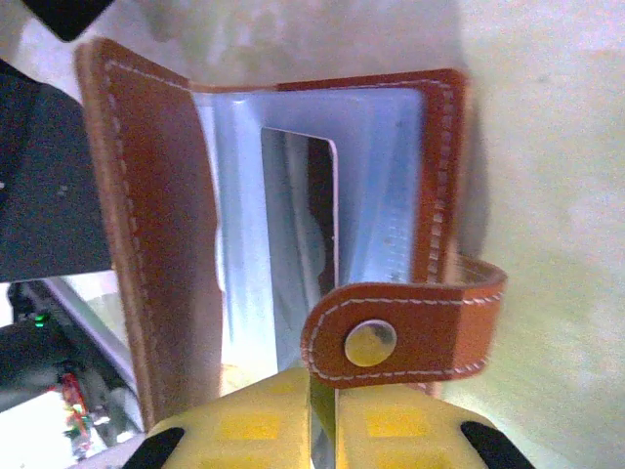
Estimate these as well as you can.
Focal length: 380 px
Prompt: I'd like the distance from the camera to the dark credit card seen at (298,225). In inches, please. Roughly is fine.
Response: 4 inches

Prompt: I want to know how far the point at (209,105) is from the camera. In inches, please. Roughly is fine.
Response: 5 inches

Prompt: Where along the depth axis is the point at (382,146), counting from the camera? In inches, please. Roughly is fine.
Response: 4 inches

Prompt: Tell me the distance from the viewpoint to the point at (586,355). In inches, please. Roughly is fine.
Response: 3 inches

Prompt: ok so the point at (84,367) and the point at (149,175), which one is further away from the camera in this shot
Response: the point at (84,367)

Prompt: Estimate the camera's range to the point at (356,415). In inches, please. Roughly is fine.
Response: 3 inches

